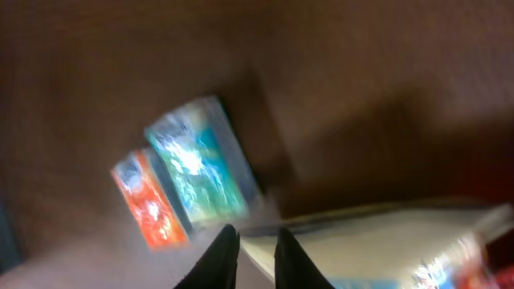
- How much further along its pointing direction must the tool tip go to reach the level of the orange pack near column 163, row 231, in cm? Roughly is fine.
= 8
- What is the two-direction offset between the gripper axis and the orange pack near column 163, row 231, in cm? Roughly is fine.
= left 7; down 7
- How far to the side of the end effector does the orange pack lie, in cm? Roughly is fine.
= left 7
